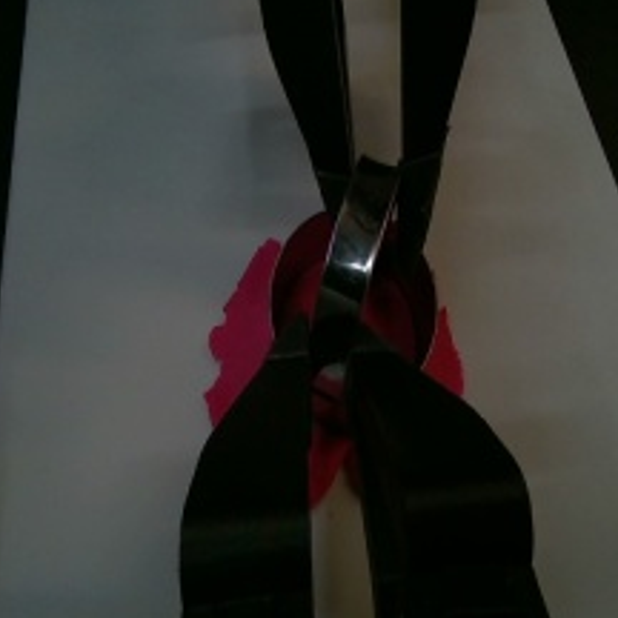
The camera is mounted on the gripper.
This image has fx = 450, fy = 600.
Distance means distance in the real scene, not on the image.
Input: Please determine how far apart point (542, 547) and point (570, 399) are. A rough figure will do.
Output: Estimated: 4 centimeters.
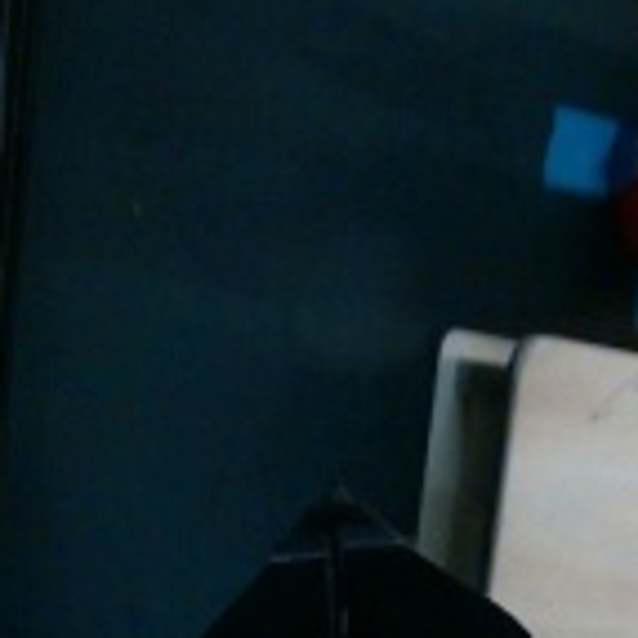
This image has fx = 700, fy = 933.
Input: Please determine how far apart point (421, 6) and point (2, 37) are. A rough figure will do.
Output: Estimated: 18 centimeters.
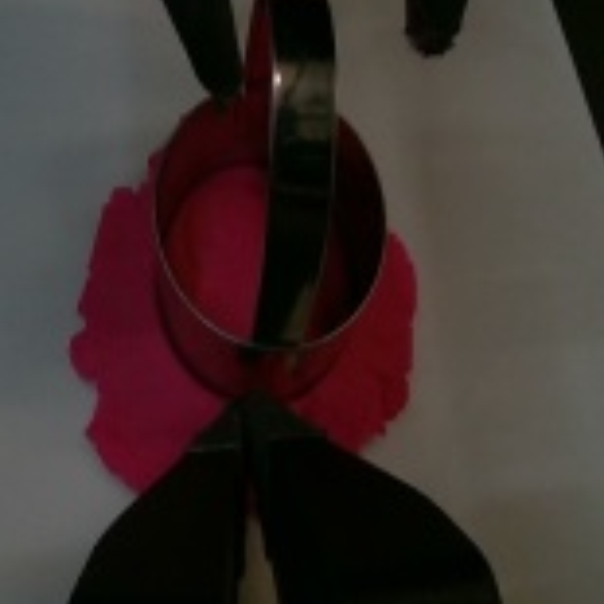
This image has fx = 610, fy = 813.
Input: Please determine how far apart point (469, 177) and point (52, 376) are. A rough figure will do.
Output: Estimated: 14 centimeters.
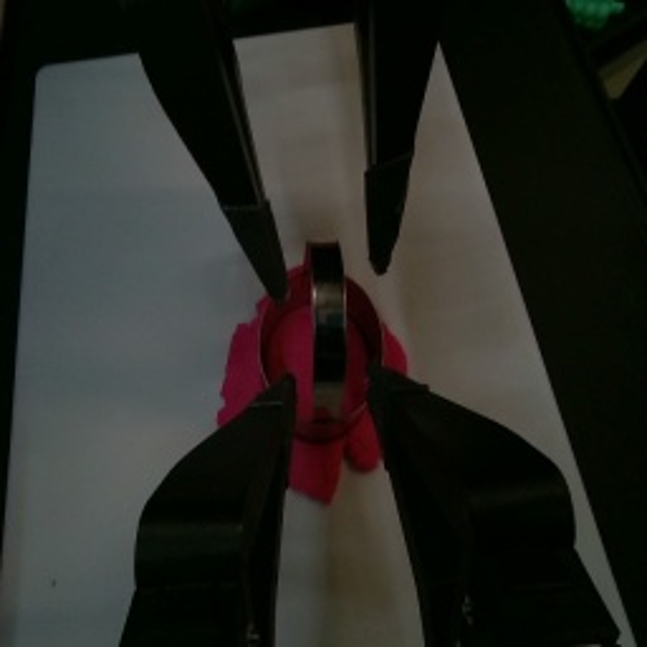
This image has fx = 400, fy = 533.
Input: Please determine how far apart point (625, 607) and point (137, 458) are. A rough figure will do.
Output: Estimated: 25 centimeters.
